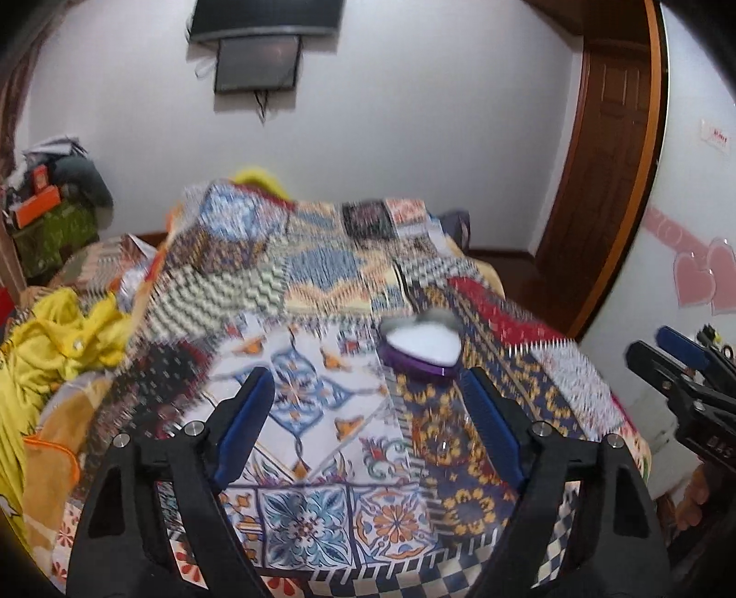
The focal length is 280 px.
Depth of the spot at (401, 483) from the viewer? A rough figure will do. Seen from the camera, the spot at (401, 483) lies at a depth of 19 cm.
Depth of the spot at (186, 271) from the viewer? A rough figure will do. Seen from the camera, the spot at (186, 271) lies at a depth of 43 cm.
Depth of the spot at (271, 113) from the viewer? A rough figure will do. Seen from the camera, the spot at (271, 113) lies at a depth of 111 cm.
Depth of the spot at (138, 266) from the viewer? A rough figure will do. Seen from the camera, the spot at (138, 266) lies at a depth of 55 cm.
